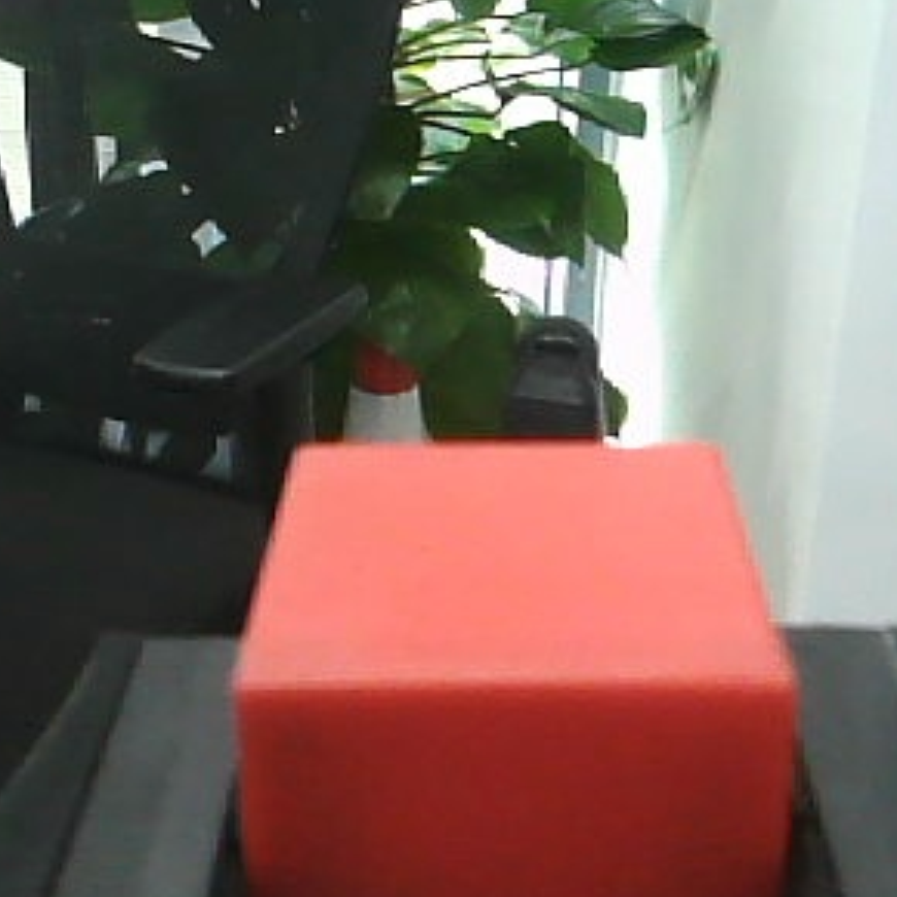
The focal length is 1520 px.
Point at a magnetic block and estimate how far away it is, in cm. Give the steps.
Position in the image: (518, 691)
Edges: (242, 774), (790, 774)
Apparent span = 790 - 242 = 548 px
True span: about 3.0 cm
Distance = focal length * true span / apparent span = 1520 * 3.0 / 548 = 8.3 cm
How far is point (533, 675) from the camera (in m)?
0.08
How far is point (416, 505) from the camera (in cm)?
9.8
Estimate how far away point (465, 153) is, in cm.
167.9
